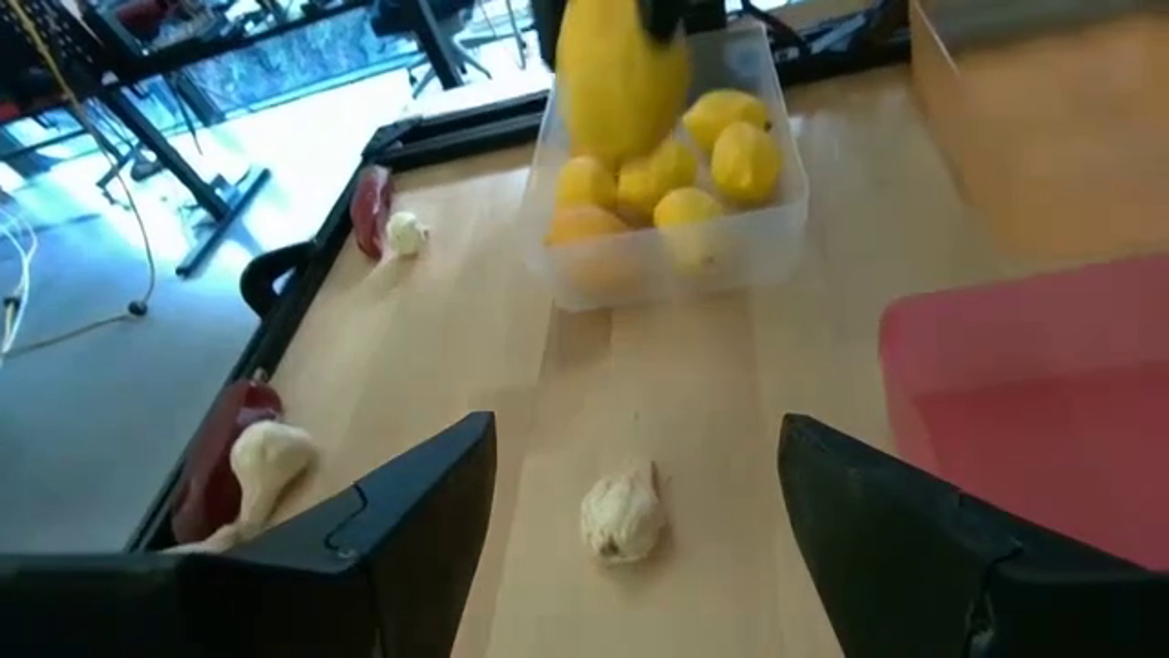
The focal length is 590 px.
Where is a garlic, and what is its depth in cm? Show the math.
Position in the image: (623, 518)
Edge pixels: (613, 478), (630, 562)
Size in the image = √((630 - 613)² + (562 - 478)²) = 86 px
Physical size ≈ 4.0 cm
Depth = focal length · physical size / size in the image = 590 · 4.0 / 86 = 27.4 cm
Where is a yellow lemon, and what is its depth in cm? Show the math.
Position in the image: (587, 185)
Edge pixels: (558, 181), (614, 181)
Size in the image = 614 - 558 = 56 px
Physical size ≈ 4.3 cm
Depth = focal length · physical size / size in the image = 590 · 4.3 / 56 = 45.3 cm
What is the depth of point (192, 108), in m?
3.493
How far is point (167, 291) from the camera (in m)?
2.535
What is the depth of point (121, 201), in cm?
333.0
